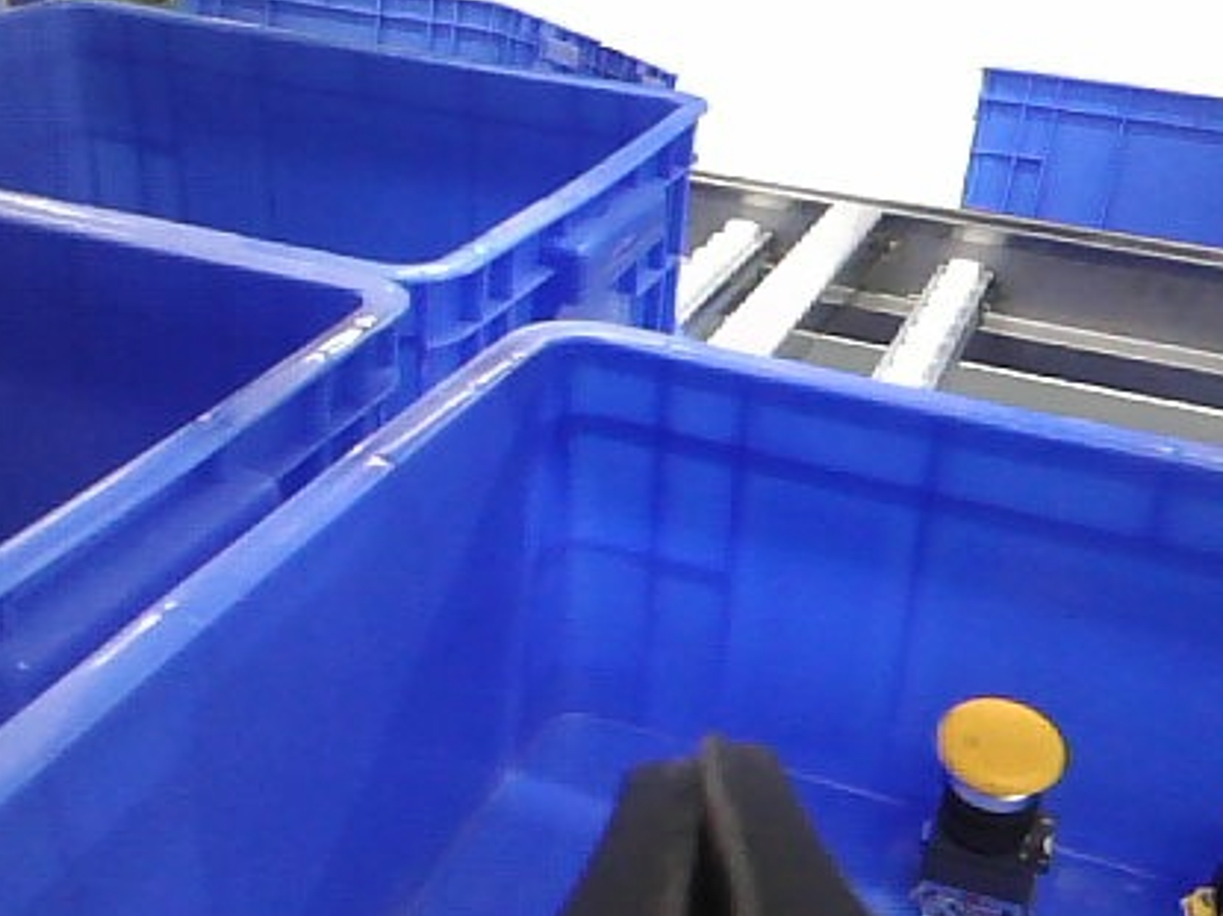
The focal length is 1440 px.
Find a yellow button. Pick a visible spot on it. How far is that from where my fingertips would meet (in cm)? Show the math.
Where the fingertips would meet: at (703, 862), depth ~ 11.7 cm
Yellow button: at (1000, 749), depth ~ 42.2 cm
Forward = object depth - fingertip depth = 42.2 - 11.7 = 30.5 cm
Right of the fingertips ~ 8.8 cm
Down from the fingertips ~ 5.0 cm
Total distance = sqrt(forward**2 + right**2 + down**2) = sqrt(30.5**2 + 8.8**2 + 5.0**2) = 32.1 cm
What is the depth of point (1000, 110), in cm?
114.7
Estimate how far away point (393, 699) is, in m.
0.413
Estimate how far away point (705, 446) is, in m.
0.469
